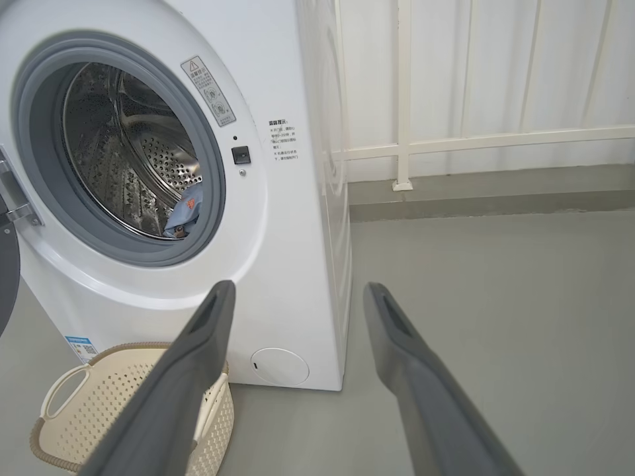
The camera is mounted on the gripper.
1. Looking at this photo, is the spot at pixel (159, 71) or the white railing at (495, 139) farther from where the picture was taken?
the white railing at (495, 139)
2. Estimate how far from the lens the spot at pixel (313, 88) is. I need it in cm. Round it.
36 cm
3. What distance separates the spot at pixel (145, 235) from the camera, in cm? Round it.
55 cm
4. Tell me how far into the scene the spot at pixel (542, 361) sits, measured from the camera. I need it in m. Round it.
0.60 m
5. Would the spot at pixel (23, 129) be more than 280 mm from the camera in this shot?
yes
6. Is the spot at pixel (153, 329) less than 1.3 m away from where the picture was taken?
yes
